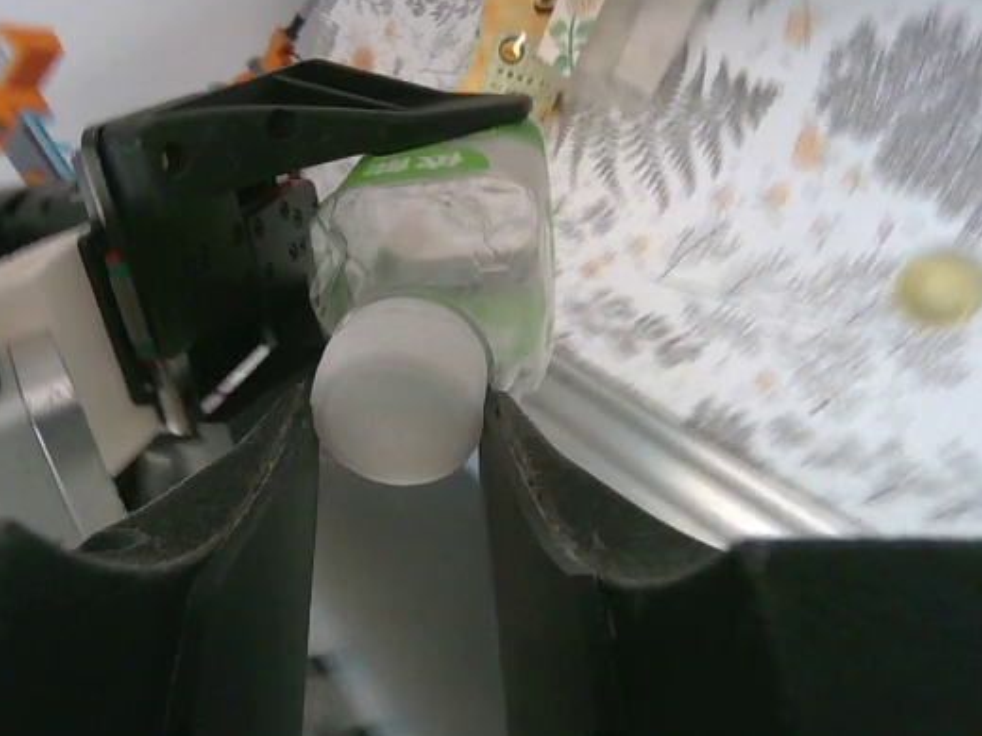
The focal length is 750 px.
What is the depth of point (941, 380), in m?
0.317
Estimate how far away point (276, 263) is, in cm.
23.7
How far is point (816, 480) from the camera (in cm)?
36.7
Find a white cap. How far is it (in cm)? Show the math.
Position in the image: (401, 374)
Edge pixels: (385, 482), (413, 298)
Size in the image = sqrt((413 - 385)^2 + (482 - 298)^2) = 186 px
True size ≈ 3.6 cm
Distance from the camera = focal length * true size / size in the image = 750 * 3.6 / 186 = 14.5 cm
